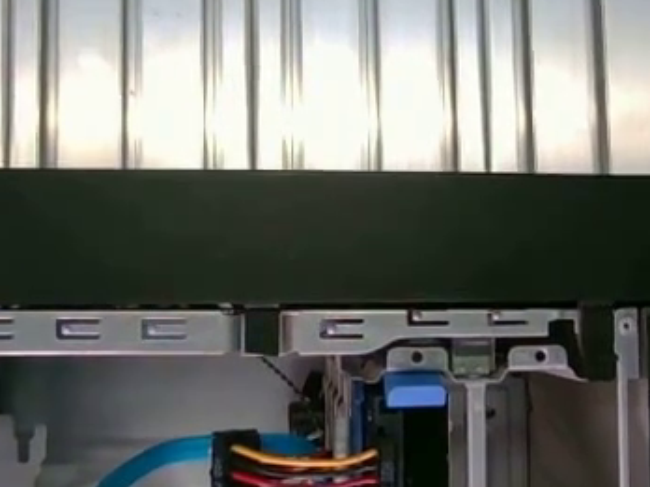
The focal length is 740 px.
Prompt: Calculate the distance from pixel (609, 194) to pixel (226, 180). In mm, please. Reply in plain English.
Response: About 103mm.

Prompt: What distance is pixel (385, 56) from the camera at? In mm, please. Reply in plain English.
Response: That's 382mm.

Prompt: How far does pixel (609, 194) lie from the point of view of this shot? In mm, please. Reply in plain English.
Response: Close to 199mm.

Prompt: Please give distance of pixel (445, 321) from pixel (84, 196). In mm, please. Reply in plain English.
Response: That's roughly 100mm.

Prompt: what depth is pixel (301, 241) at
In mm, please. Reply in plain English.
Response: I'd say 194mm.

